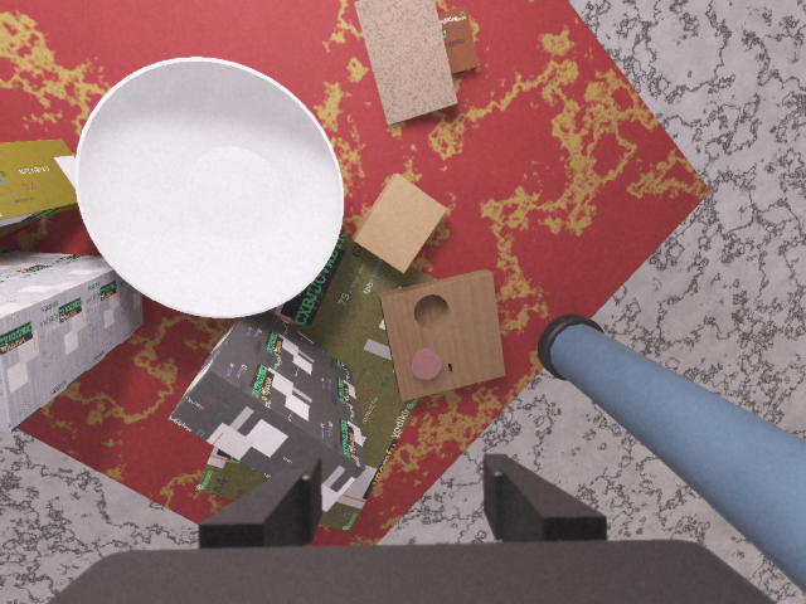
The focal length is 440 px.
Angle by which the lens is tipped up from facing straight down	18 degrees
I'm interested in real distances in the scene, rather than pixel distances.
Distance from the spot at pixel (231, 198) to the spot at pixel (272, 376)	21 cm
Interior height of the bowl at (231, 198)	9 cm
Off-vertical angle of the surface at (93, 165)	13 degrees
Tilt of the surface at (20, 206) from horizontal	72 degrees
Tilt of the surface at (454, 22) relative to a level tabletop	0 degrees
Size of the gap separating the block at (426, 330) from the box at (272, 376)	5 cm
